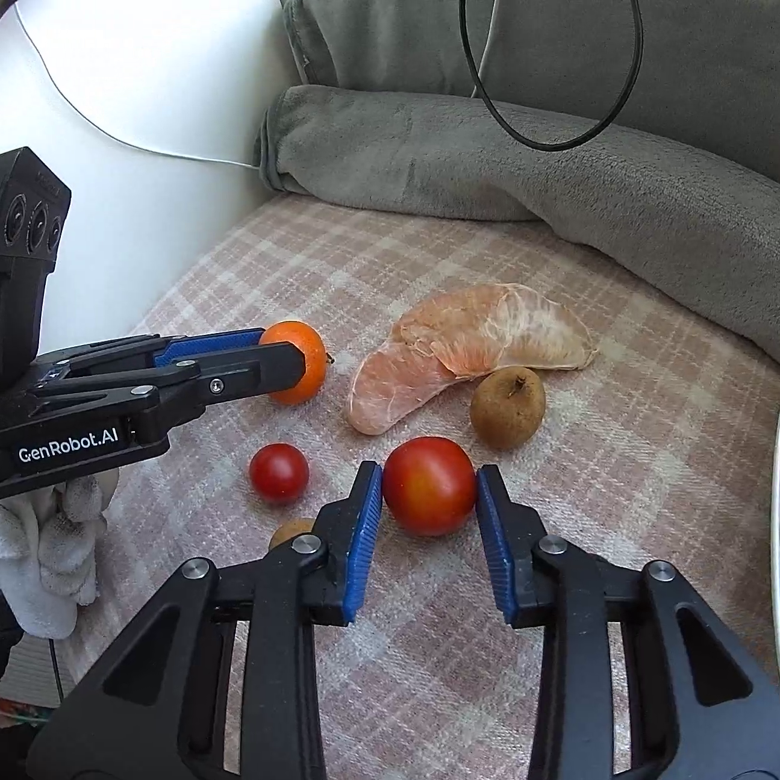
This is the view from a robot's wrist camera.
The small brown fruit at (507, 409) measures 2.6 cm across.
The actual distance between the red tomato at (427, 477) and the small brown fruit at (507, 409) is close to 3.5 cm.
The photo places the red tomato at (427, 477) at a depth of 11.0 cm.
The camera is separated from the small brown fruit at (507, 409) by 12.1 cm.
